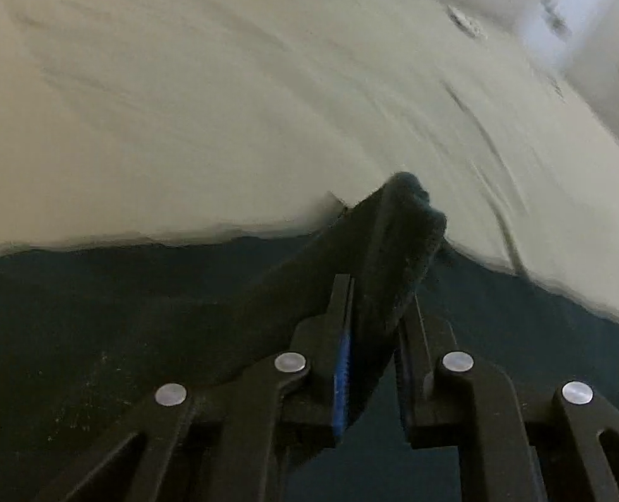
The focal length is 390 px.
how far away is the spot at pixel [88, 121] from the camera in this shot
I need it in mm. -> 305 millimetres
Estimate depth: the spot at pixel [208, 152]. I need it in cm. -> 34.4 centimetres
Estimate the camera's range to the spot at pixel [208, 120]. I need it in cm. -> 37.1 centimetres
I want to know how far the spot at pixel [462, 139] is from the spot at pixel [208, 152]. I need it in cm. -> 38.9 centimetres
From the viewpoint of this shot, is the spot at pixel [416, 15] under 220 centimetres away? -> yes
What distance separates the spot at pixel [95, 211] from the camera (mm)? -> 261 millimetres
